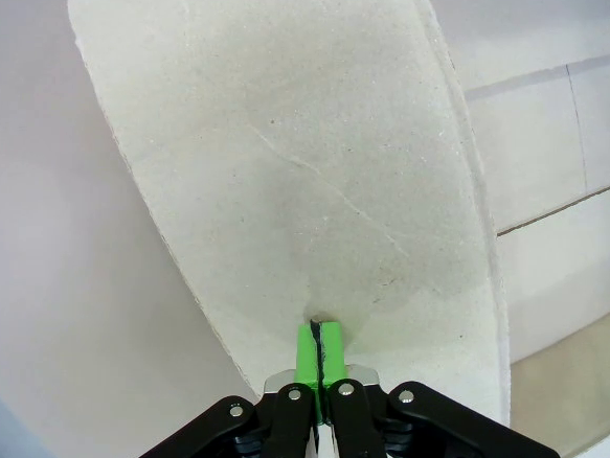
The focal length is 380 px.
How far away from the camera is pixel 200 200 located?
121 mm

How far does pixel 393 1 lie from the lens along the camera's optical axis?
9.6cm

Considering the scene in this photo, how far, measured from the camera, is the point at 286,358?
14.3 centimetres

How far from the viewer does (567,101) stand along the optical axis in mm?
198

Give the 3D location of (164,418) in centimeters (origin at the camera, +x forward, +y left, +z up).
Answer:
(29.4, 12.5, -17.0)

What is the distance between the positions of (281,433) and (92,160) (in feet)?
0.678

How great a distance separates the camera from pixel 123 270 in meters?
0.241

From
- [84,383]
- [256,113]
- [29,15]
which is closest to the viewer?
[256,113]

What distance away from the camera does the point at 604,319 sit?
0.256m

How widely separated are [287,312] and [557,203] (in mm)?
207

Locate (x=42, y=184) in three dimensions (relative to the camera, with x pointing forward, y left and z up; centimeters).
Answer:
(21.7, 18.1, 3.2)

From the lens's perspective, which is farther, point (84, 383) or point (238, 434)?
point (84, 383)

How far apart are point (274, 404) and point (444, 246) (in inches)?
2.97

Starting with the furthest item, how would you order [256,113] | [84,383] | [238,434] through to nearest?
[84,383] > [256,113] > [238,434]

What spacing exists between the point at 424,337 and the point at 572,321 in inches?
8.56

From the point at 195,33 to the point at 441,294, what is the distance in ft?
0.396

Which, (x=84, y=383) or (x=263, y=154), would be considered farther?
(x=84, y=383)

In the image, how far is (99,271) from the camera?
0.792 ft

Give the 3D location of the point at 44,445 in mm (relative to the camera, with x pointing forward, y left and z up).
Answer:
(329, 318, -265)

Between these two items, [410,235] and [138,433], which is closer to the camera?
[410,235]

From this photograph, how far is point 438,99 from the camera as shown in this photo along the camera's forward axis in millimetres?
107

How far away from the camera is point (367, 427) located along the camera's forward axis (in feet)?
0.265

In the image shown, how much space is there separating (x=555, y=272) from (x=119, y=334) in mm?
334
